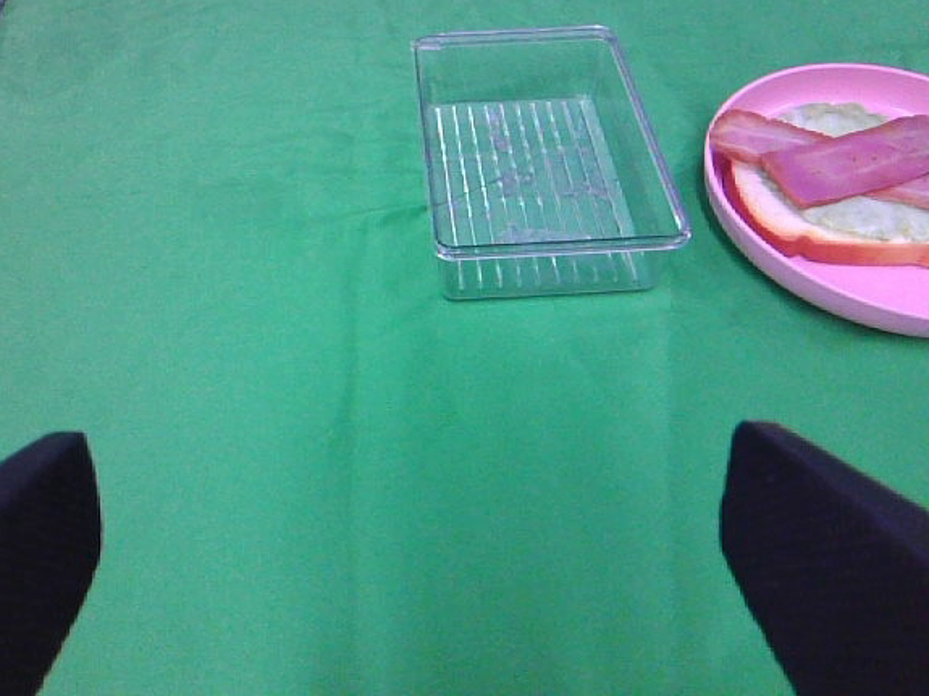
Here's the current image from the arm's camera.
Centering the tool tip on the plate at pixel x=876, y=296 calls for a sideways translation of 26 cm right.
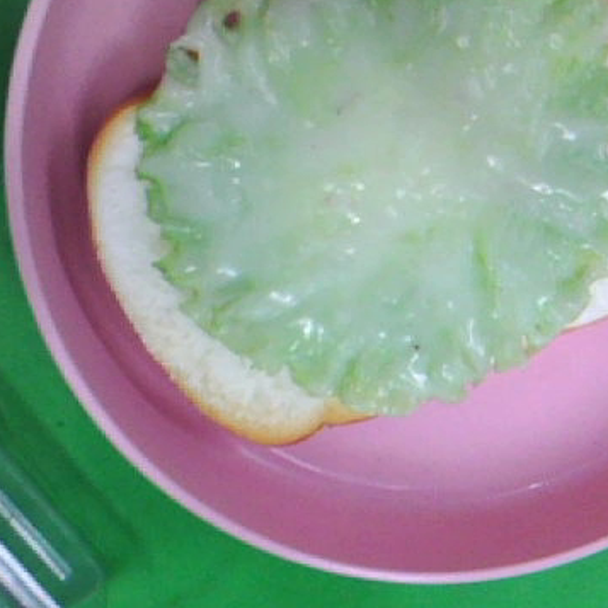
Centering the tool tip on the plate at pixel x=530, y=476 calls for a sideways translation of 6 cm right.
